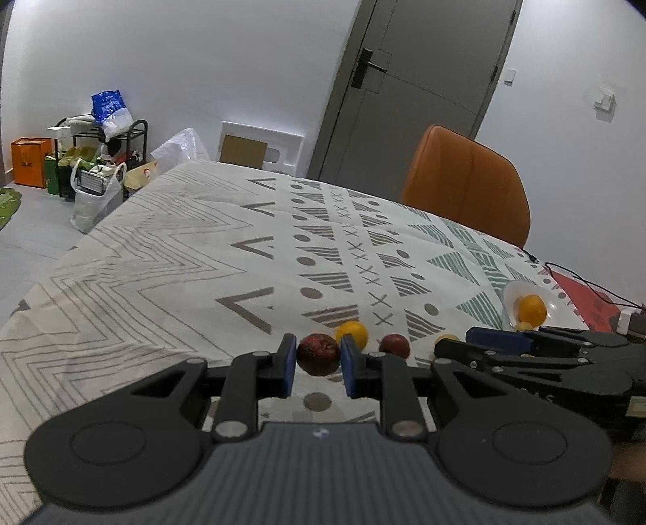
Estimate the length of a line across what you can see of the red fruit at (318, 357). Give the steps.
Real size ≈ 2.1 cm
Opposite edges: (318, 333), (318, 375)
Size in the image = 375 - 333 = 42 px
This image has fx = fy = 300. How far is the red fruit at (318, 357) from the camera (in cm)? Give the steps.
Distance from the camera = focal length × real size / size in the image = 300 × 2.1 / 42 = 15.0 cm
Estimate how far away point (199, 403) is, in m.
0.080
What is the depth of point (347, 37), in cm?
119.8
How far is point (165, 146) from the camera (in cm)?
129.4
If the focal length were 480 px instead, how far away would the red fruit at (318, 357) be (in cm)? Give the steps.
Distance from the camera = focal length × real size / size in the image = 480 × 2.1 / 42 = 24.0 cm
